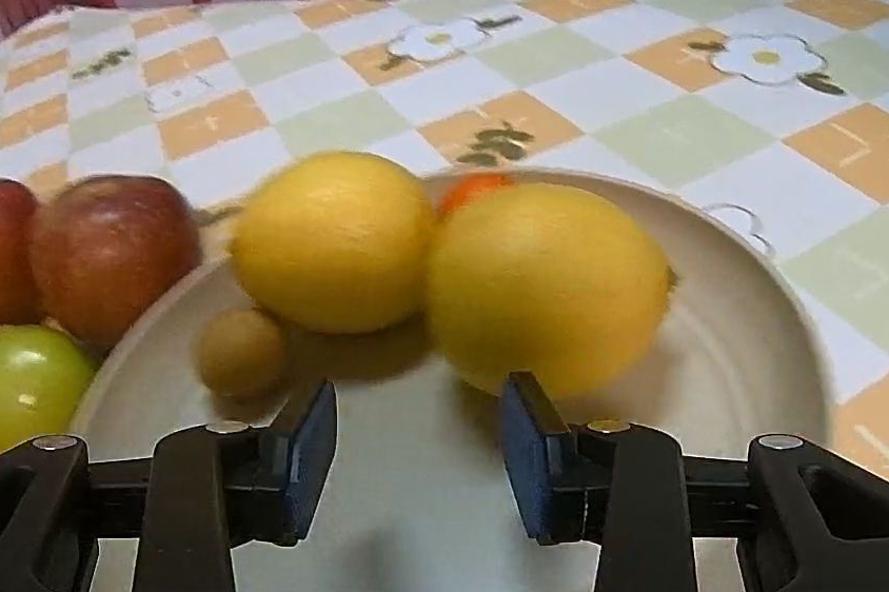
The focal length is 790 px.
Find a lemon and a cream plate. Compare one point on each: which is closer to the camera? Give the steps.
Lemon: pixel (332, 238), depth: about 21.5 cm
Cream plate: pixel (413, 524), depth: about 18.5 cm
Depths: 18.5 < 21.5
Closer: cream plate
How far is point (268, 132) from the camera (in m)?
0.386
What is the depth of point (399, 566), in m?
0.176
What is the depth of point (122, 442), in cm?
21.1
